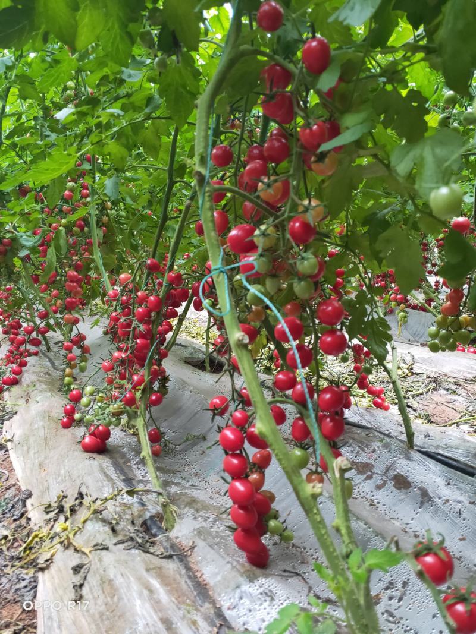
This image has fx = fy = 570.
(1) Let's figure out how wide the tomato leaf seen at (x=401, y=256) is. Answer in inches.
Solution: approximately 1.8 in
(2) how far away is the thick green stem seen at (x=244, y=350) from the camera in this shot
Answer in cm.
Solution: approximately 53.8 cm
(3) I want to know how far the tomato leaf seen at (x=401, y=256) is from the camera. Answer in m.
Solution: approximately 0.727 m
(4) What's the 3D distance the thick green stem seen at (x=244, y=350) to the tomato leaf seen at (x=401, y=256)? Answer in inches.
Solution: approximately 11.7 in
